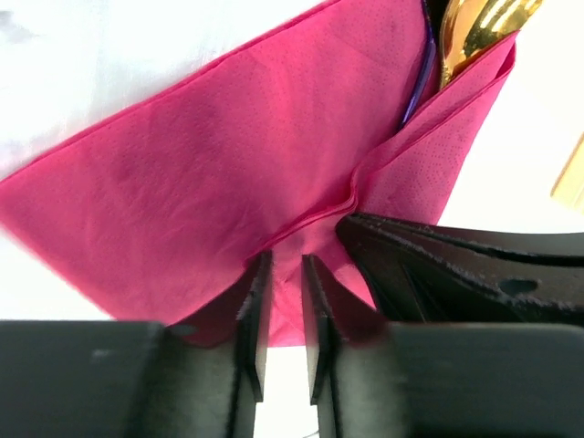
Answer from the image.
How far forward is the napkin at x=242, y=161, measured from the fingertips along where the gripper points? Use cm. Leave out the unit.
1.3
What lateral offset do the fingertips have to make up to be aligned with the napkin? Use cm. Leave out the unit. Positive means right.
-1.4
From the fingertips, how far forward (along the gripper axis) is the gold spoon at x=473, y=23? Use cm. Leave out the unit.
5.8
The gold spoon at x=473, y=23: left or right of the hand?
right
